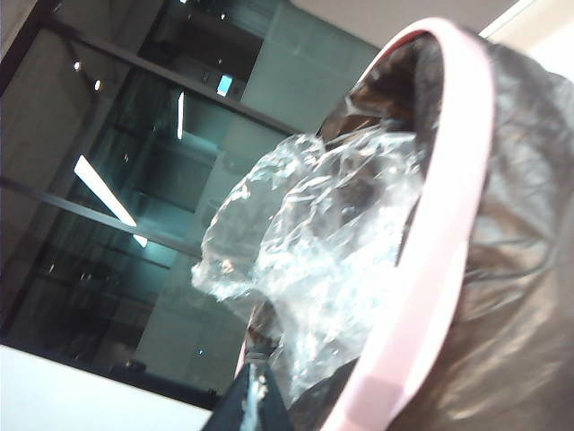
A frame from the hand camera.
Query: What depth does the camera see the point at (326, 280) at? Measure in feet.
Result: 0.8 feet.
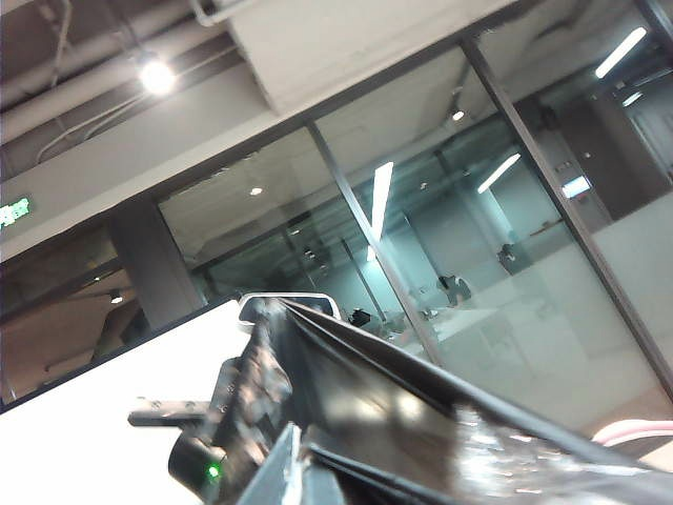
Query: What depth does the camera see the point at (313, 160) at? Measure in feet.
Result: 10.6 feet.
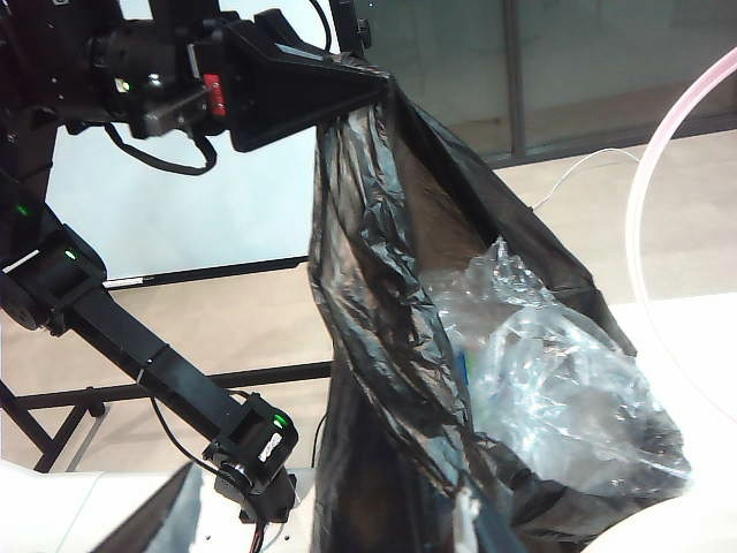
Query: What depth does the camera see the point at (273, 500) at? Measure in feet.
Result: 1.8 feet.
